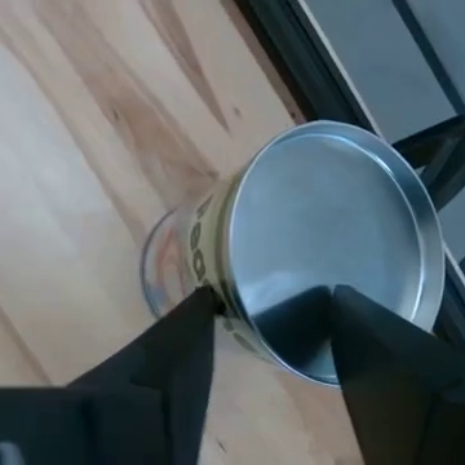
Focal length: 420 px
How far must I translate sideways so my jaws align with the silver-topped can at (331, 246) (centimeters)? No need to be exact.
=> 2 right
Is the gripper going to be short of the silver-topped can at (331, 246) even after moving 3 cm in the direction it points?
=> no
